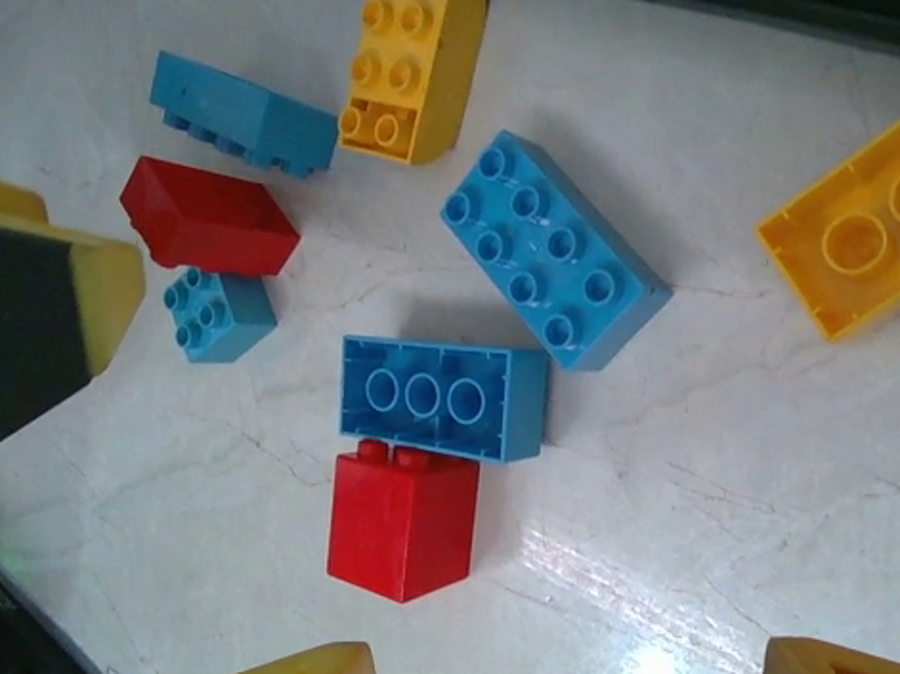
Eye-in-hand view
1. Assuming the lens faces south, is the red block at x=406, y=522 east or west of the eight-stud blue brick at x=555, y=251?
East.
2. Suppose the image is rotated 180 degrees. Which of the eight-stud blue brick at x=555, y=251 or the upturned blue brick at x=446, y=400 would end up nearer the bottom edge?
The eight-stud blue brick.
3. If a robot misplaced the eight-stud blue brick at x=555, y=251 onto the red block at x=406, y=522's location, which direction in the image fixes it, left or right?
Right.
